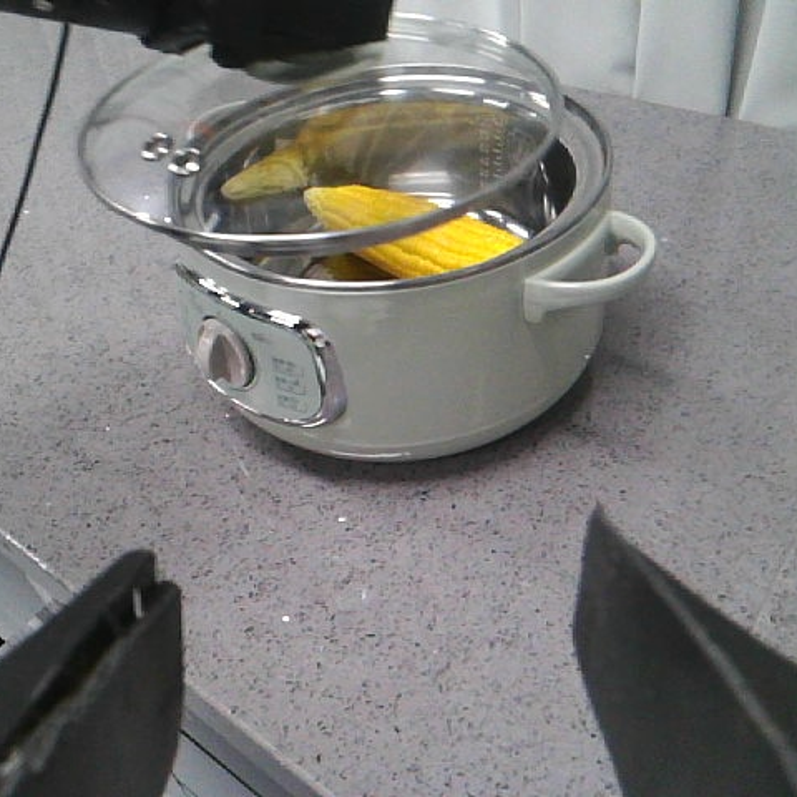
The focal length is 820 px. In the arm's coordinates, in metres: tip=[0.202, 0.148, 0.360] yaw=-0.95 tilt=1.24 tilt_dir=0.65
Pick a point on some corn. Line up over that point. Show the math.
Corn: pixel (464, 241)
Spot straight below the gripper: below the image
Error right in the image ≈ 0.041 m
Error up in the image ≈ 0.322 m
Image right, in the arm's axes = (cos(yaw), sin(yaw)) = (cos(-0.95), sin(-0.95)) = (0.582, -0.813)
Image up, in the arm's axes = (-sin(yaw), cos(yaw)) = (0.813, 0.582)
Move = error right × image right + error up × image up = 0.041 × (0.582, -0.813) + 0.322 × (0.813, 0.582) = (0.286, 0.154) m
Goal = tip + move = (0.202, 0.148) + (0.286, 0.154) = (0.488, 0.302) m
Length of the move = √(0.286² + 0.154²) = 0.325 m
Lined up before moving (within 0.02 m)? 0.325 ≥ 0.02, so no
